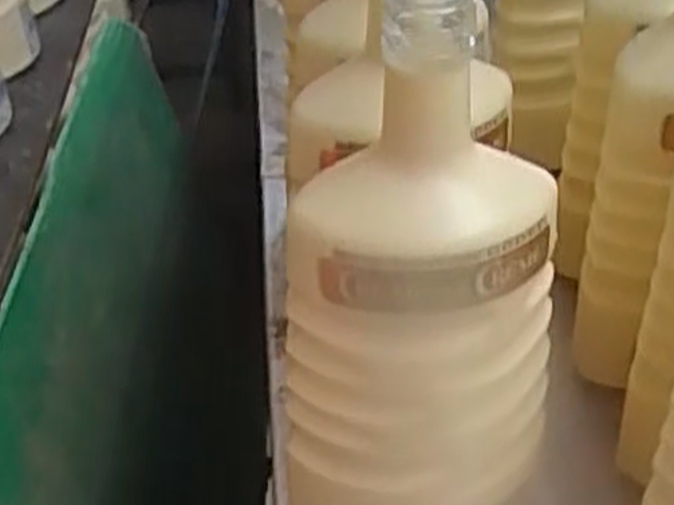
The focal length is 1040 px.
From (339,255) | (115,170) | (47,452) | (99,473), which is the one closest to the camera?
(339,255)

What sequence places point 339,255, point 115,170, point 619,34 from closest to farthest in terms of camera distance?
point 339,255 < point 619,34 < point 115,170

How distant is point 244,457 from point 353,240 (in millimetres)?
512

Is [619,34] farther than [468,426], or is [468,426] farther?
[619,34]

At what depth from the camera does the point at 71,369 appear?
26.65 inches

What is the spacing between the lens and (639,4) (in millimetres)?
477

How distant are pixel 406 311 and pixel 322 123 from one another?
99 millimetres

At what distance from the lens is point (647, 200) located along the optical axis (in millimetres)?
458

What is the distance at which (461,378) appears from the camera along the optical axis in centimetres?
37.7

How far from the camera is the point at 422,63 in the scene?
13.74 inches

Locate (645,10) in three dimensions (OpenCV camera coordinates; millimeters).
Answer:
(144, -113, 474)

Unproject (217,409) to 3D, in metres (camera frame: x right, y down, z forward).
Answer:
(-0.095, 0.125, 0.848)

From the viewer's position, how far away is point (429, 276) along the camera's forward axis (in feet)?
1.181

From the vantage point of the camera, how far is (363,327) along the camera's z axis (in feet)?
1.223

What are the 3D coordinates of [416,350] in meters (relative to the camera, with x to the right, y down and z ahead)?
(0.029, 0.035, 0.372)

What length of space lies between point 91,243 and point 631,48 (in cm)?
41.6

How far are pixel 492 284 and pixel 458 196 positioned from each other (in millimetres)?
35

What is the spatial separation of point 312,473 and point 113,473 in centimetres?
33.2

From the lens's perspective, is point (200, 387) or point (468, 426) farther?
point (200, 387)

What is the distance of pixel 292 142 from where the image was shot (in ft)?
1.376

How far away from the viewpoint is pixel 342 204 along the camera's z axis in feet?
1.195

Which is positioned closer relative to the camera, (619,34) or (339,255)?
(339,255)

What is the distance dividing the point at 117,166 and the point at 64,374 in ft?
0.678
